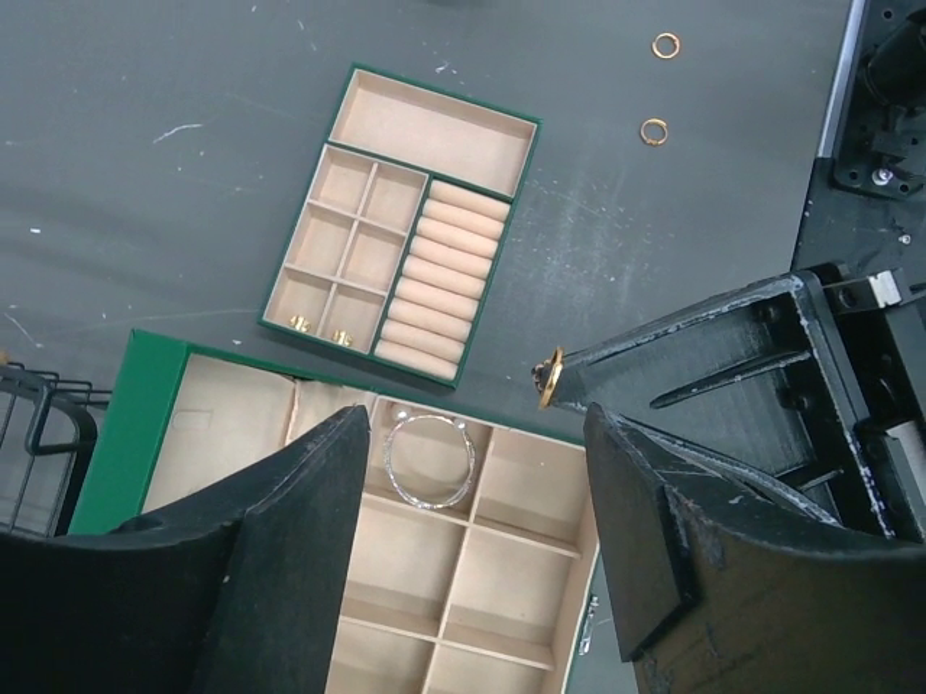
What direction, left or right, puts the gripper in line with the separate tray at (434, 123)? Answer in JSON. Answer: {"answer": "left"}
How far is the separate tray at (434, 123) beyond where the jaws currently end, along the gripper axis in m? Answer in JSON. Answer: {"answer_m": 0.34}
